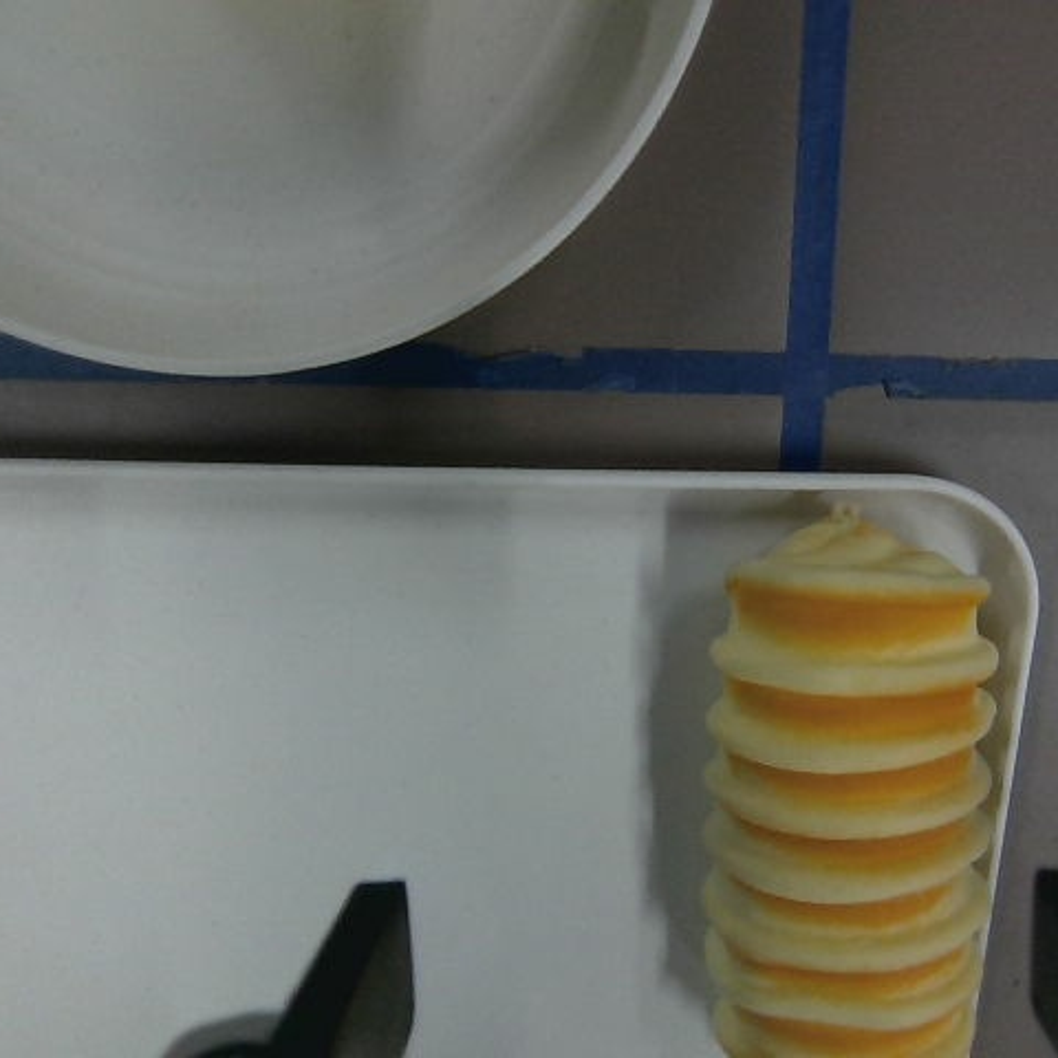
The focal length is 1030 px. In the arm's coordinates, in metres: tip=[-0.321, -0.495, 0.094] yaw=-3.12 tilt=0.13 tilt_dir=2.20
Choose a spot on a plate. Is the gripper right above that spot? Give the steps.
Plate: pixel (181, 186)
Spot straight below the gripper: (658, 681)
Gap right in the image ≈ -0.098 m
Gap up in the image ≈ 0.116 m
Image right, in the arm's axes = (cos(yaw), sin(yaw)) = (cos(-3.12), sin(-3.12)) = (-1.000, -0.022)
Image up, in the arm's axes = (-sin(yaw), cos(yaw)) = (0.022, -1.000)
Move = gap right × image right + gap up × image up = -0.098 × (-1.000, -0.022) + 0.116 × (0.022, -1.000) = (0.101, -0.114) m
New position = tip + move = (-0.321, -0.495) + (0.101, -0.114) = (-0.220, -0.609) m
Length of the move = √(0.101² + (-0.114)²) = 0.152 m
Lined up (within 0.02 m)? 0.152 ≥ 0.02, so no
